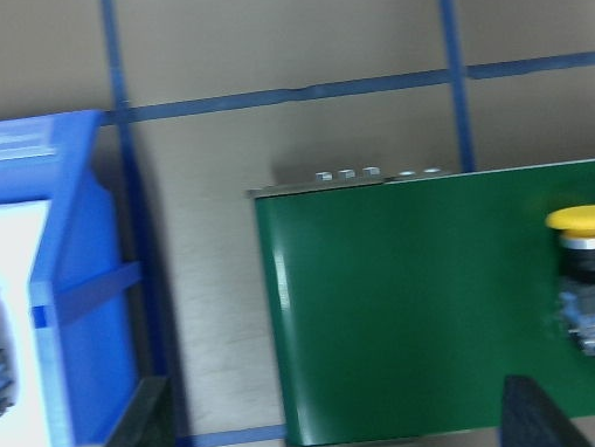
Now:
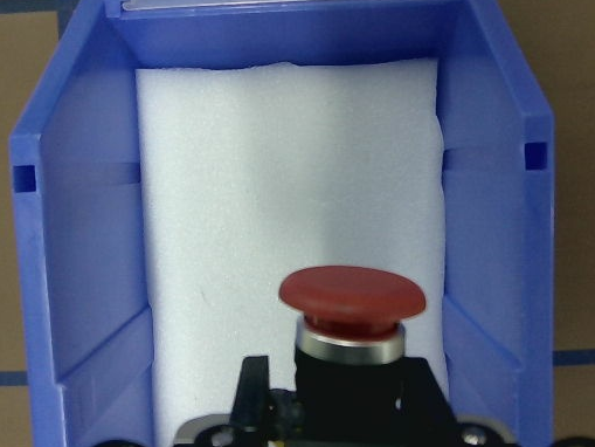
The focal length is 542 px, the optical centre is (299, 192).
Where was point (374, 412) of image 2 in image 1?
moved
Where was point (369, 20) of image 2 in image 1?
[8, 175]
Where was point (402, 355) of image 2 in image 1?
on the gripper
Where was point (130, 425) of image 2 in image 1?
out of view
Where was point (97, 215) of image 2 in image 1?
out of view
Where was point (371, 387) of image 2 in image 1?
moved
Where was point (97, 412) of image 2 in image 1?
out of view
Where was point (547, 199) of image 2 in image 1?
[50, 350]
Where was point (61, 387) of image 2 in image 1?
out of view
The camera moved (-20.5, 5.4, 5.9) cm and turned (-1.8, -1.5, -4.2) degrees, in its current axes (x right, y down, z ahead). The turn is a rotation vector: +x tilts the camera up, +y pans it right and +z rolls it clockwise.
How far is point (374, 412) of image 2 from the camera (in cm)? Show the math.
In image 1: it moved, so can't triangulate
Depth ≈ 13.3 cm
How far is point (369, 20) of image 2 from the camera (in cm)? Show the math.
In image 1: (8, 175)
Lens distortion: small
With the camera's turn undone = (8, 175) rotated by (1.8, 1.5, 4.2) degrees = (28, 138)
Disparity in x = 28 - 369 = -341 px
Pixels from centre = 28 - 299 = -271 px
Depth = (focal length × move right - pixels from centre × move ahead) / disparity = (542 × (-20.5) - (-271) × 5.9) / (-341) = (-11111 - (-1598.9)) / (-341) = -9512.1 / (-341) = 27.9 cm
